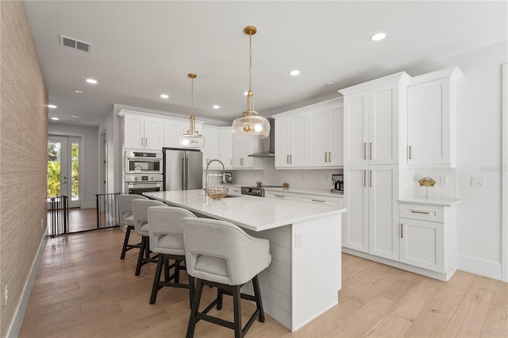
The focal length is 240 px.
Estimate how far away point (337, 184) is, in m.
4.09
